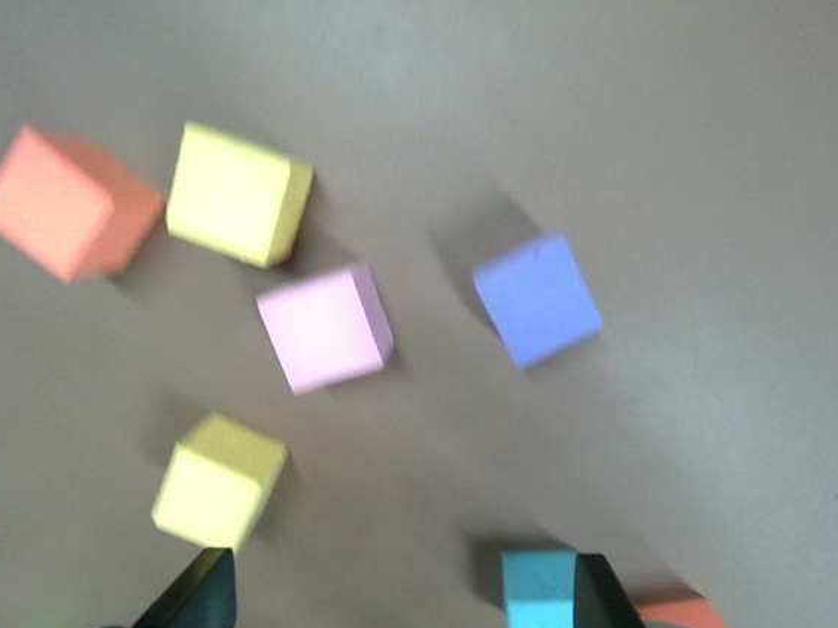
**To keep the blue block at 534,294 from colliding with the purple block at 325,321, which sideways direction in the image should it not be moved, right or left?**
Left

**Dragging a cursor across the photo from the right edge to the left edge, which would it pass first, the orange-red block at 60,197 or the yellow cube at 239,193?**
The yellow cube

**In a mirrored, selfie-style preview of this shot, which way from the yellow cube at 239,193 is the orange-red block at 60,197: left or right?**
Right

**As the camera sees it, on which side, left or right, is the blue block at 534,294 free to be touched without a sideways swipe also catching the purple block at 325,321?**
Right

